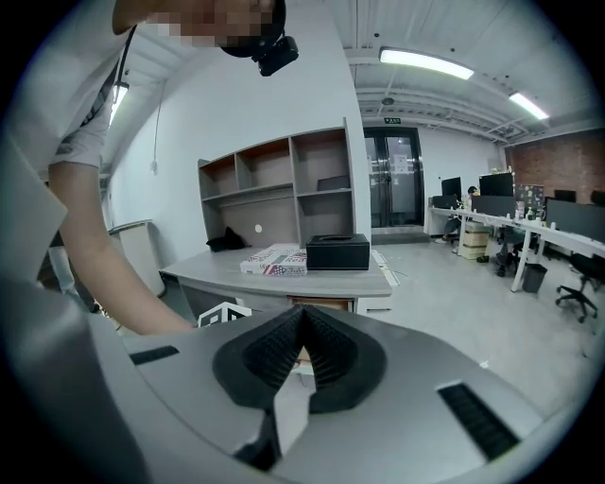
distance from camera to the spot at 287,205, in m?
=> 0.784 m
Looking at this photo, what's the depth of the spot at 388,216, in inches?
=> 124.2 in
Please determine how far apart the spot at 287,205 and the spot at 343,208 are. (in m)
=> 0.305 m
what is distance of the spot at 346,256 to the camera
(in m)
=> 0.442 m
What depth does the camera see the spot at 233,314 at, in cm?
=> 18.0 cm
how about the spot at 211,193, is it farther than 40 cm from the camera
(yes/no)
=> Yes
